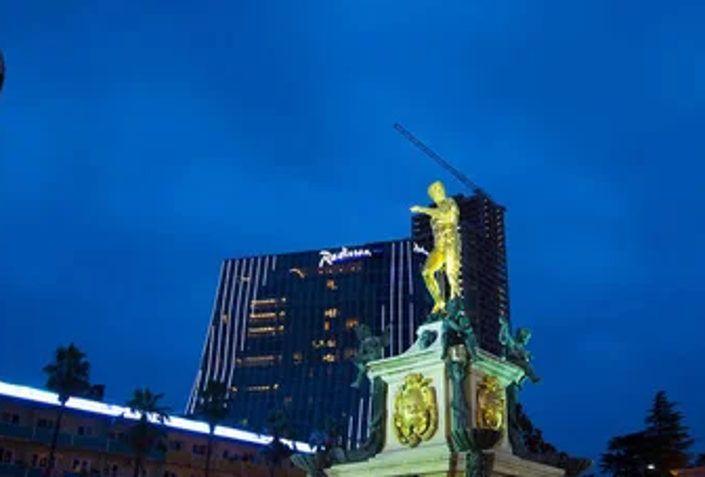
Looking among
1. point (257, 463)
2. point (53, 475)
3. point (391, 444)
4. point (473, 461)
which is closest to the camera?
point (473, 461)

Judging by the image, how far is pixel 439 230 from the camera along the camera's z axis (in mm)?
18019

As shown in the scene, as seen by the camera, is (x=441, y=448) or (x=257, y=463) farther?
(x=257, y=463)

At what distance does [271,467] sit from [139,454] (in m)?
12.0

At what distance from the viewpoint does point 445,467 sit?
1417cm

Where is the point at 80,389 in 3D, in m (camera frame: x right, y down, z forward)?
(-19.11, 10.81, 51.07)

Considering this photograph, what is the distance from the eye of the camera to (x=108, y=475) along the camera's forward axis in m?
54.5

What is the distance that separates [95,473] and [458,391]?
4660 centimetres

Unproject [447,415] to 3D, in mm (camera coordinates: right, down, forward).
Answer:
(2094, 3838, 15015)

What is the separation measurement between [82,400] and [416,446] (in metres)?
47.9

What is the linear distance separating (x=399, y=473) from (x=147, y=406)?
43324 millimetres

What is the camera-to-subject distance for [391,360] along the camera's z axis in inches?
646

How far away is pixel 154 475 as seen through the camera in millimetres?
57229

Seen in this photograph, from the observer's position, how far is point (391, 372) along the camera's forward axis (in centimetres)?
1662

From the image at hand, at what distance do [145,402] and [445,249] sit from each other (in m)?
42.4

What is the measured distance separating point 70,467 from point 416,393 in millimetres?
45418

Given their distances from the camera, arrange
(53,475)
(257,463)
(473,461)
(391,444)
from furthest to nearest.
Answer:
(257,463) → (53,475) → (391,444) → (473,461)

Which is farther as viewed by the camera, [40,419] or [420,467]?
[40,419]

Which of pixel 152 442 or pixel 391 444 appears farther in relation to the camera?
pixel 152 442

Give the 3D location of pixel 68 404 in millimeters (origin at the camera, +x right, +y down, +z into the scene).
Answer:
(-21396, 12677, 54660)

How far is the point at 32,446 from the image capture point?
5146cm

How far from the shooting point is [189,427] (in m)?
62.3

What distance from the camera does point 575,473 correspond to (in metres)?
15.7
